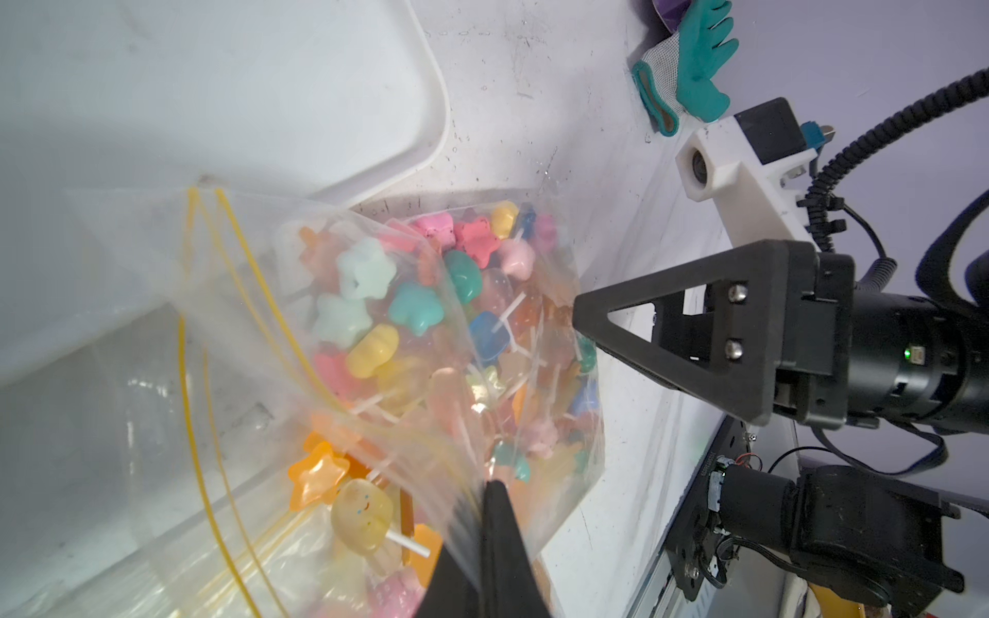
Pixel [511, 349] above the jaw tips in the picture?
yes
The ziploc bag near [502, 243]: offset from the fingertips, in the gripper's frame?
8 mm to the right; 35 mm up; 108 mm forward
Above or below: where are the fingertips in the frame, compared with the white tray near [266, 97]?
below
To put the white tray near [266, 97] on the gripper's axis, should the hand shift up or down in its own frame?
up
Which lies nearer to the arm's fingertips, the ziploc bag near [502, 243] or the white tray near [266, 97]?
the ziploc bag
